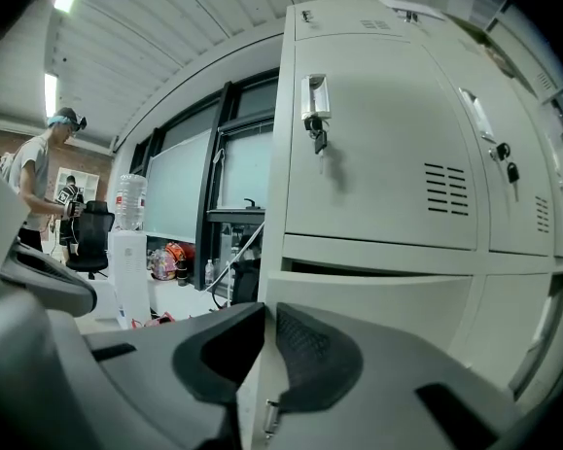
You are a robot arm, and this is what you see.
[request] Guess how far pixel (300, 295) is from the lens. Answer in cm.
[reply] 10.5 cm from the camera.
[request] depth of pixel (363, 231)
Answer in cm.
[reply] Close to 15.7 cm.
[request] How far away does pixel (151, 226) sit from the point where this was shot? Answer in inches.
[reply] It's 64.3 in away.
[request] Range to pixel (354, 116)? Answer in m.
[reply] About 0.167 m.
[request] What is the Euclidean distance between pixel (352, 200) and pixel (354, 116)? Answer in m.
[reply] Looks like 0.122 m.
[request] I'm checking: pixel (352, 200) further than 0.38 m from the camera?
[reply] no
